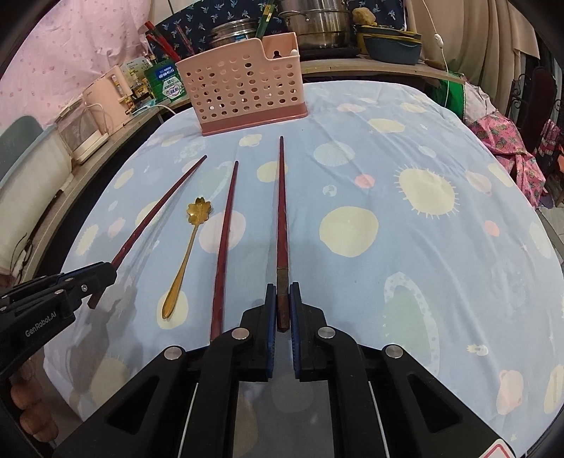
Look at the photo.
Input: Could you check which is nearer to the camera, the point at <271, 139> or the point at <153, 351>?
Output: The point at <153, 351>.
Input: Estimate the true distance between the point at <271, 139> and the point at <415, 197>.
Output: 19.2 cm.
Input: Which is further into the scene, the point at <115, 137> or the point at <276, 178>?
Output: The point at <115, 137>.
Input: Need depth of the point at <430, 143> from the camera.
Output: 21.3 cm.
